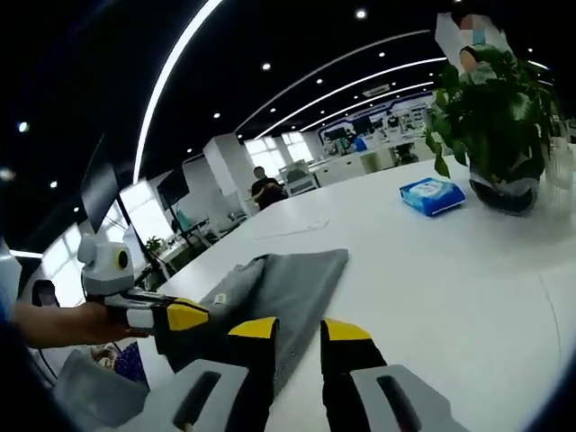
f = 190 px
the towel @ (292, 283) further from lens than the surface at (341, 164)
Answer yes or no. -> No.
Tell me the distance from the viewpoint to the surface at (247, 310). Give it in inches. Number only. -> 11.6
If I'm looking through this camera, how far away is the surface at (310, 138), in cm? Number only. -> 573.5
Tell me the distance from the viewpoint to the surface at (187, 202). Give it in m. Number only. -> 3.989
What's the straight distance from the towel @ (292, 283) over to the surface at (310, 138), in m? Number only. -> 6.274
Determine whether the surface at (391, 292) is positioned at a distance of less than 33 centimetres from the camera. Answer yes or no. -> Yes.
